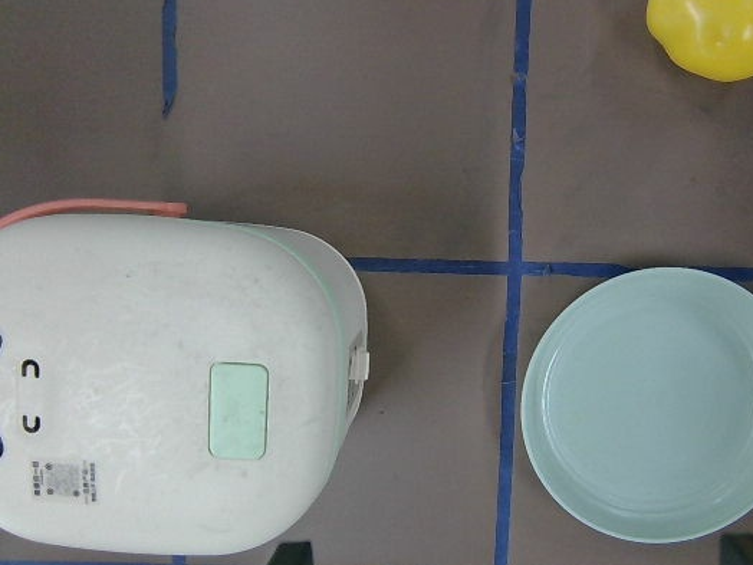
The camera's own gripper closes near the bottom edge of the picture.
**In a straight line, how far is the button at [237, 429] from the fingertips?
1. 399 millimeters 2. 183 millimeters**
2

